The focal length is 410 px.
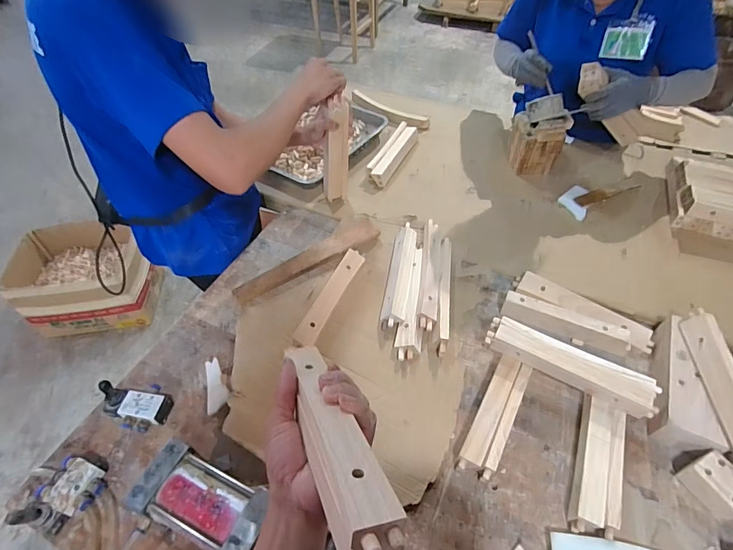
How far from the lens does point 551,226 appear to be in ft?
3.303

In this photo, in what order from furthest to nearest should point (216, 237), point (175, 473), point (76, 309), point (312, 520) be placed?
point (76, 309) → point (216, 237) → point (175, 473) → point (312, 520)

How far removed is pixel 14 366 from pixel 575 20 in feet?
7.644

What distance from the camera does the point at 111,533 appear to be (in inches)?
22.92

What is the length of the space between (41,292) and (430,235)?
154.5 cm

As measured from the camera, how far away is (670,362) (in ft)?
2.348

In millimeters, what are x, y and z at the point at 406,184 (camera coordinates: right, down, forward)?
(109, -249, 1118)

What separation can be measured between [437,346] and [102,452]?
590mm

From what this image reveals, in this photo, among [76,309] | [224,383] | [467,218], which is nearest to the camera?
[224,383]

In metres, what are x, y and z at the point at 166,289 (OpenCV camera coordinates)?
(-0.952, 0.067, 1.939)

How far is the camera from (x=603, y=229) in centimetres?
99.6

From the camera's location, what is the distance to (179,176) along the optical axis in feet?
2.504

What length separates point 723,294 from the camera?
2.913 ft

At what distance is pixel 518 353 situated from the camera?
0.708 meters

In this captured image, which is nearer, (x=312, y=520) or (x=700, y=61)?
(x=312, y=520)

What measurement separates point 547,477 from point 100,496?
0.679 metres

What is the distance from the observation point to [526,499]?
0.612 metres

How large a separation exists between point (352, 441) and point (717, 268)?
102.1cm

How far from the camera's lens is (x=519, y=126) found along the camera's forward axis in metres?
1.092

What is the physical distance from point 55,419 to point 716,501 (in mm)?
1923

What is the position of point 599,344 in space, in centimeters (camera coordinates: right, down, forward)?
(43.6, 13.0, 76.4)

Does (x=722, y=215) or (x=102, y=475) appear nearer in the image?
(x=102, y=475)

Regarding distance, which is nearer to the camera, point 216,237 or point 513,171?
point 216,237
